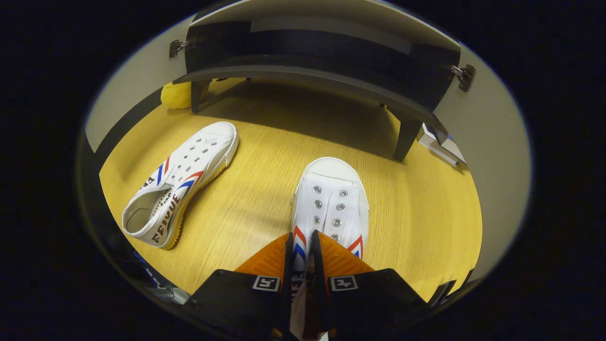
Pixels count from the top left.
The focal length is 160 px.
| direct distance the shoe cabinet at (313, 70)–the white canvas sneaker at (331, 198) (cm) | 17.8 |
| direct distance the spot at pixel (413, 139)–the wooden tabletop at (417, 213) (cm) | 14.0 |
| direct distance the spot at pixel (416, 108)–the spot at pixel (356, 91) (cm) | 8.4 |
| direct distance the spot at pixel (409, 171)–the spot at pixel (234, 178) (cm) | 29.2 |
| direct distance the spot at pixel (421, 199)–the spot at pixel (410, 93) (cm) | 19.8 |
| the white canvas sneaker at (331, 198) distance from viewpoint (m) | 0.151 |
